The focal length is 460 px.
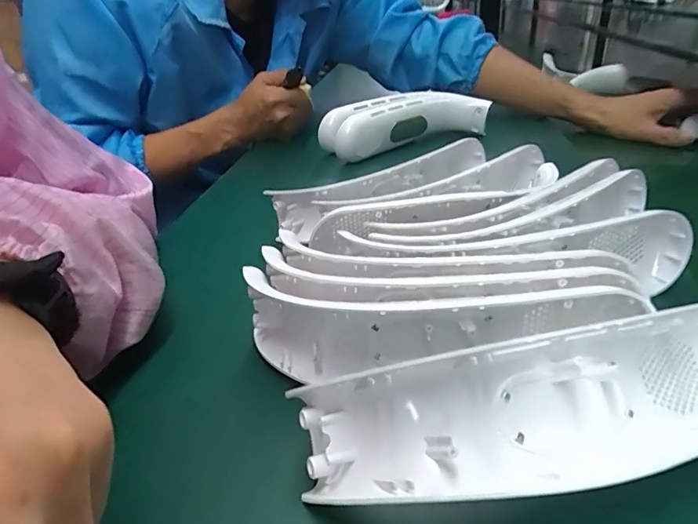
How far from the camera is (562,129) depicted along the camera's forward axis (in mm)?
625

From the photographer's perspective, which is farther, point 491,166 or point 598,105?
point 598,105

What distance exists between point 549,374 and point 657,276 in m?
0.152

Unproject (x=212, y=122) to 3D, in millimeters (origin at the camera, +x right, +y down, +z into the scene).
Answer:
(-182, -186, 619)

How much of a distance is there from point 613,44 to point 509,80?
2.945ft

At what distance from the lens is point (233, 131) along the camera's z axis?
0.619 meters

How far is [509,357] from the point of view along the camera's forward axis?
171 millimetres

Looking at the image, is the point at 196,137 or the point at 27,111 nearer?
the point at 27,111

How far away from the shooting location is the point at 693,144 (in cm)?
51.9

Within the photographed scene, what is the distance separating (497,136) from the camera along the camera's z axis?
2.079ft

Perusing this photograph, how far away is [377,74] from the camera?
77.9 centimetres

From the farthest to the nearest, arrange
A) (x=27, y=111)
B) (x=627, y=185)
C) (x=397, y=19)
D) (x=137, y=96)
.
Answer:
1. (x=397, y=19)
2. (x=137, y=96)
3. (x=627, y=185)
4. (x=27, y=111)

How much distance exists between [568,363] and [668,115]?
51.1 centimetres

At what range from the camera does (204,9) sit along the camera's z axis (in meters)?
0.587

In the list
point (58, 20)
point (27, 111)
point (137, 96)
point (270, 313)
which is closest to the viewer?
point (270, 313)

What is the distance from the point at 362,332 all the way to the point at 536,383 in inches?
3.19

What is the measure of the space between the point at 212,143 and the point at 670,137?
1.847 feet

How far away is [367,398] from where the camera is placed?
6.86 inches

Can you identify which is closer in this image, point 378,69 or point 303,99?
point 303,99

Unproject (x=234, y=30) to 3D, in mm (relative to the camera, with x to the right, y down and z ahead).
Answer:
(-158, -319, 642)

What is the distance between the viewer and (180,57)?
625 mm

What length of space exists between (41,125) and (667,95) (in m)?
0.609

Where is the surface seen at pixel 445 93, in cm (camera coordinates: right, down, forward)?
(12.3, -21.6, 59.5)
